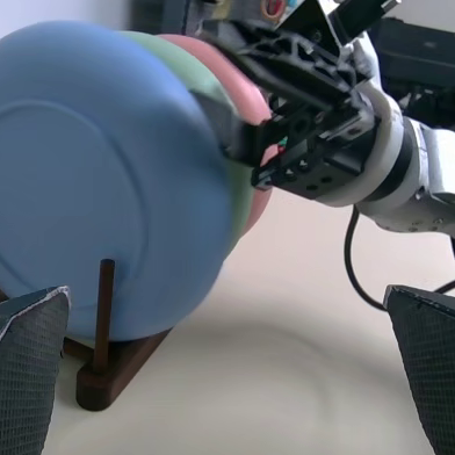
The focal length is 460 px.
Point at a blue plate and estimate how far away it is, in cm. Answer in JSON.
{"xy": [84, 158], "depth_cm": 22.0}
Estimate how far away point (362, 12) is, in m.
0.217
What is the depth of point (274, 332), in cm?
37.5
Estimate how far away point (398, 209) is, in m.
0.271
